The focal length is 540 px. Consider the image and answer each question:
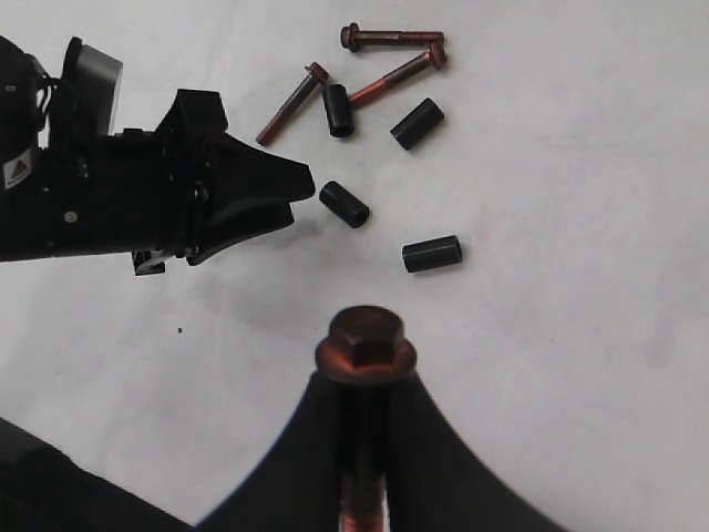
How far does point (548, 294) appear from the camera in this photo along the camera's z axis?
317 millimetres

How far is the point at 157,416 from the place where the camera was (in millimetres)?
399

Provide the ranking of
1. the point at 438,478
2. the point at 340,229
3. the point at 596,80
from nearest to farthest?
the point at 438,478, the point at 596,80, the point at 340,229

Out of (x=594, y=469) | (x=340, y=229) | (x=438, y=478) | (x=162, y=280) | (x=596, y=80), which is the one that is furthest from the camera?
(x=162, y=280)

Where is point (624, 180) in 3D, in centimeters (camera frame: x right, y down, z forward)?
(15.1, -3.6, 31.4)

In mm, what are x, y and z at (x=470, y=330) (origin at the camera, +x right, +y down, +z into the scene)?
(67, 52, 329)

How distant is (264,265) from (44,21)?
0.377m

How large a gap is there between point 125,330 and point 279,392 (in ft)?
0.473

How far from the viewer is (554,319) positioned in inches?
12.32

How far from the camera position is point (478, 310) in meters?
0.330

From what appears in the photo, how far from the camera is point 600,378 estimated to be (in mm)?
298

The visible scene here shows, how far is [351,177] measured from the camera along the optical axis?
0.381 metres

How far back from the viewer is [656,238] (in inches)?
11.89

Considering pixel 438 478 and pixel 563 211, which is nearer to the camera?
pixel 438 478

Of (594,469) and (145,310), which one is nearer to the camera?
(594,469)

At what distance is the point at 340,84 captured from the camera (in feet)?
1.262

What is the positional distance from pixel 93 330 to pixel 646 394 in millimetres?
391

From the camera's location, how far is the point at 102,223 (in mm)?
268

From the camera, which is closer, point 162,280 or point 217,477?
point 217,477

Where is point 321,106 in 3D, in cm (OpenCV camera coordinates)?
(-2.7, -10.0, 40.2)

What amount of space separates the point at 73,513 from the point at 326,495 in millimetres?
426

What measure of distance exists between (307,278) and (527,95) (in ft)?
0.611

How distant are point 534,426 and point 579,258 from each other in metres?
0.097
